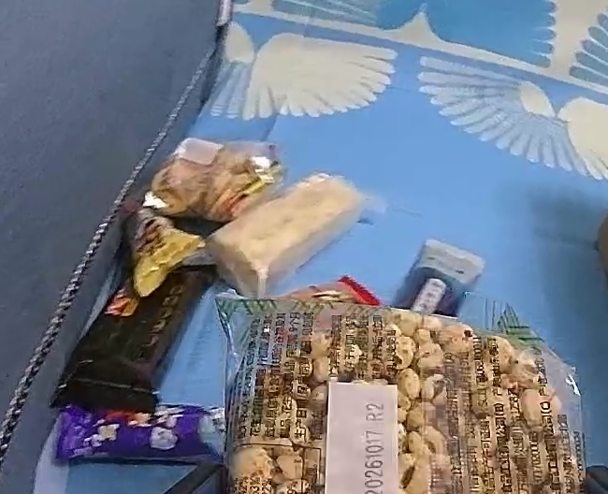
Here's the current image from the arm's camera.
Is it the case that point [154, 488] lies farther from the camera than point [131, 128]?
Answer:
No.
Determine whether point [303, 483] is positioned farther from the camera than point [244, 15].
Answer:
No.
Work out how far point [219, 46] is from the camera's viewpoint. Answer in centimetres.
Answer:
It's about 62.5 cm away.
